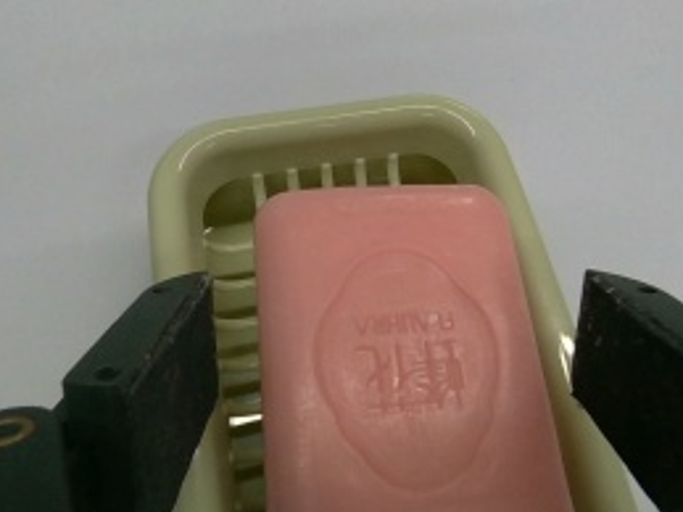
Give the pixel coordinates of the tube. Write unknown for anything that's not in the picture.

unknown

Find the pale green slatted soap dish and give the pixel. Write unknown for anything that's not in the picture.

[183, 186]

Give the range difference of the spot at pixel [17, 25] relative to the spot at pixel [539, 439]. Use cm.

8.9 cm

